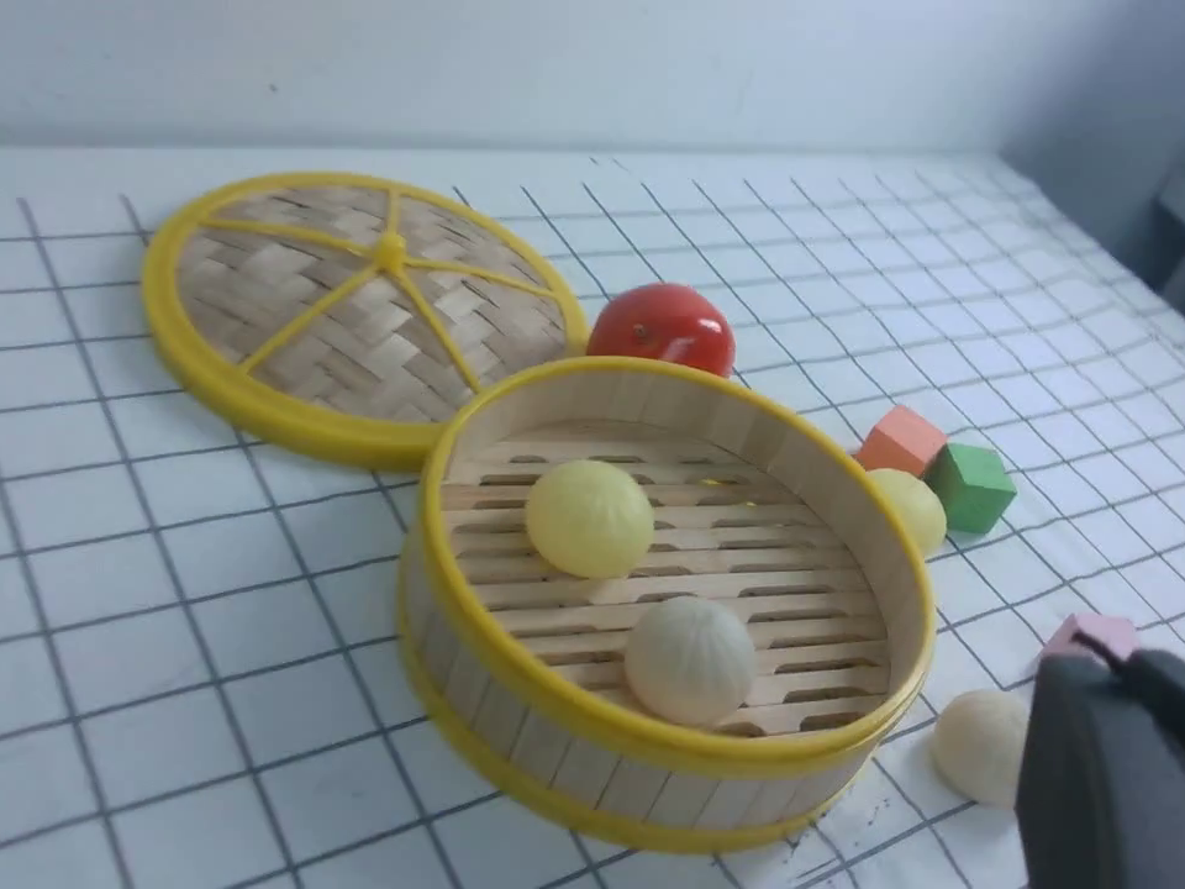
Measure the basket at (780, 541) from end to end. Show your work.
Real span ~ 19.8 cm
Edges: (421, 481), (886, 731)
Span in the image = sqrt((886 - 421)**2 + (731 - 481)**2) = 528 px
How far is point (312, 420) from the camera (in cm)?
49.0
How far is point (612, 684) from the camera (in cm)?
41.9
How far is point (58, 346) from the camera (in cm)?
49.3
